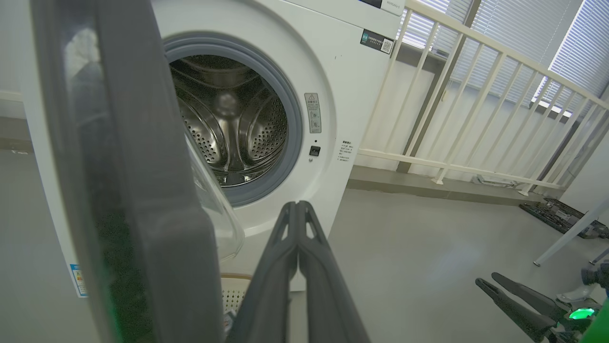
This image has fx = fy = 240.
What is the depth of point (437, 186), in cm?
166.7
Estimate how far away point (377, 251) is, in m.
0.950
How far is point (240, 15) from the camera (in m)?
0.351
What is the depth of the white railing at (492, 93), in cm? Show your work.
Real size ≈ 84.5 cm
Endpoints: (464, 171), (509, 48)
Apparent size = √((509 - 464)² + (171 - 48)²) = 131 px
Distance = focal length · real size / apparent size = 240 · 84.5 / 131 = 154.8 cm
